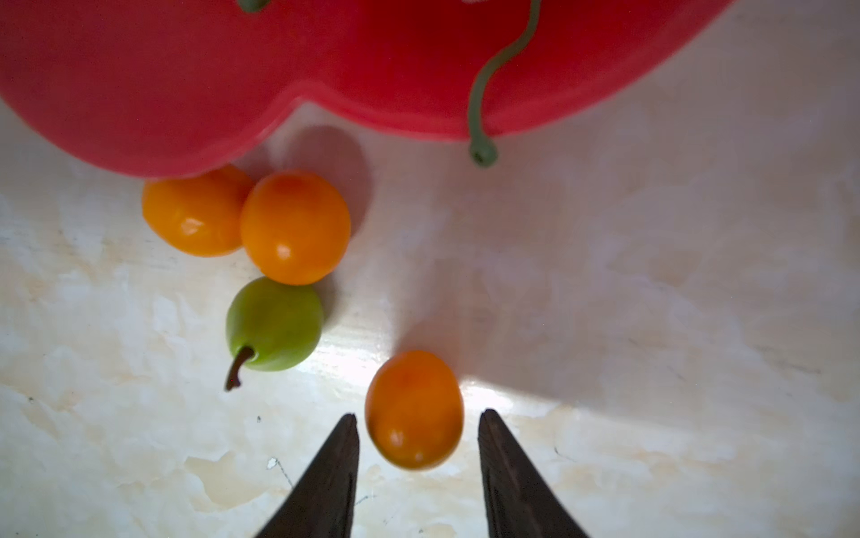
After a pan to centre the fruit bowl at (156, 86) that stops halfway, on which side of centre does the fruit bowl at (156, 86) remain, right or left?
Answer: Left
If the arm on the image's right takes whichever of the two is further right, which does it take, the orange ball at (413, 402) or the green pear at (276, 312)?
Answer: The orange ball
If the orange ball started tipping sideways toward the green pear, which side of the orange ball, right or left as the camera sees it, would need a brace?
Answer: Left
